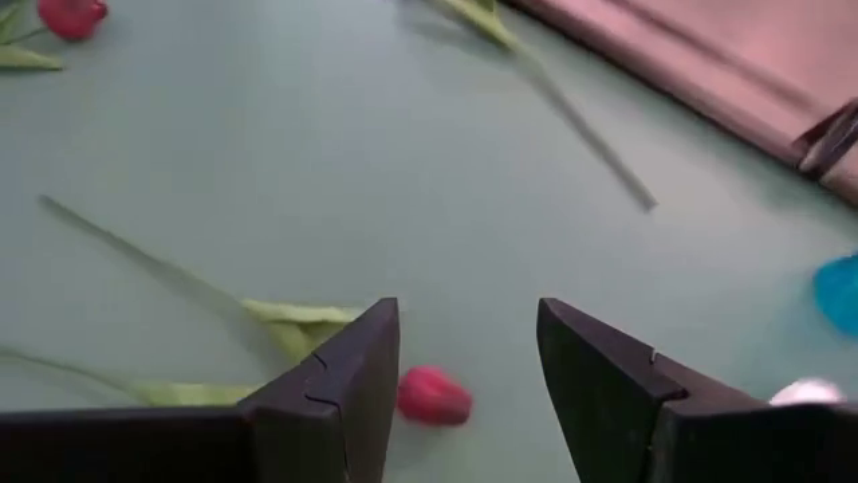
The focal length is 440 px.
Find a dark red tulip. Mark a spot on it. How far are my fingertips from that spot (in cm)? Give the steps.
Where the fingertips would meet: at (480, 316), depth ≈ 10.9 cm
Dark red tulip: at (432, 395), depth ≈ 25.4 cm
Forward = object depth − fingertip depth = 25.4 − 10.9 = 14.5 cm
Right of the fingertips ≈ -1.4 cm
Down from the fingertips ≈ 7.0 cm
Distance = √(forward² + right² + down²) = √(14.5² + (-1.4)² + 7.0²) = 16.2 cm
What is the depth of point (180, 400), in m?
0.256
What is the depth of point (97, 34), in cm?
37.0
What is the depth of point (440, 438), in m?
0.270
